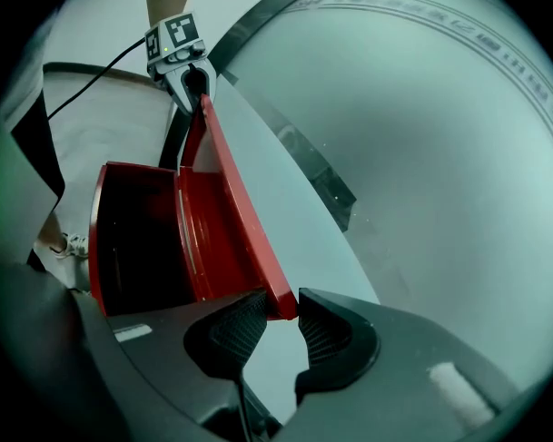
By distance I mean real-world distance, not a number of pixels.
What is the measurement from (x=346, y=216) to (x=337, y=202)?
0.024 meters

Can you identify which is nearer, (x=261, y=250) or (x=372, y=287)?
(x=261, y=250)

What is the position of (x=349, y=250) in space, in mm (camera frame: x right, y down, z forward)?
(102, 42, 175)

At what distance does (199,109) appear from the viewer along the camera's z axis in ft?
0.652

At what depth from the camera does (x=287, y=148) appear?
0.239 metres

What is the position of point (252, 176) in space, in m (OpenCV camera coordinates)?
(-0.053, -0.100, 0.296)

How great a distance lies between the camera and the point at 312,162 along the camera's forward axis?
0.208 meters

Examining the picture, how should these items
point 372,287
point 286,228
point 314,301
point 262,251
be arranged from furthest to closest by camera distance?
1. point 286,228
2. point 372,287
3. point 262,251
4. point 314,301

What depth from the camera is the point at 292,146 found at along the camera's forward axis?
0.761 ft

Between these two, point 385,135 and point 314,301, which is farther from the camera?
point 385,135

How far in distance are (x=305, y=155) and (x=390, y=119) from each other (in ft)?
0.468

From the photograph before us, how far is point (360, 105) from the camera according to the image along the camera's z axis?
0.151 meters

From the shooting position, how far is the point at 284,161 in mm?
243

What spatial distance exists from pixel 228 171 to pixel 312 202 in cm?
13.7

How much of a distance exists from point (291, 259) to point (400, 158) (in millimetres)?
226

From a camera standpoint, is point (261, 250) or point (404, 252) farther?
point (404, 252)

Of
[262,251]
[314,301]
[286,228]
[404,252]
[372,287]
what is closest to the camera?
[314,301]

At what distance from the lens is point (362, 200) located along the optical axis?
163mm

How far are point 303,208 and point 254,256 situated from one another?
0.143 metres

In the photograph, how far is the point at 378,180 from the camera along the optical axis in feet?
0.487

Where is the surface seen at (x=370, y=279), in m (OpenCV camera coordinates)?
(0.128, 0.079, 0.154)

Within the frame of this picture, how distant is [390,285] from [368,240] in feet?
0.224

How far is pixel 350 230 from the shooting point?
174 mm
